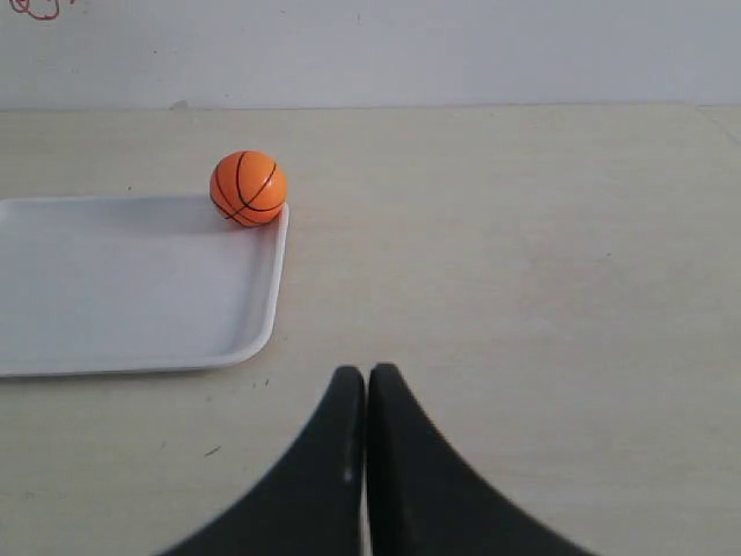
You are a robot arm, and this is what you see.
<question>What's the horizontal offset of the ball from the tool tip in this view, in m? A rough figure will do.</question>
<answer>left by 0.08</answer>
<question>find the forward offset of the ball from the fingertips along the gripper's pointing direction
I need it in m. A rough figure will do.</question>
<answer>0.31</answer>
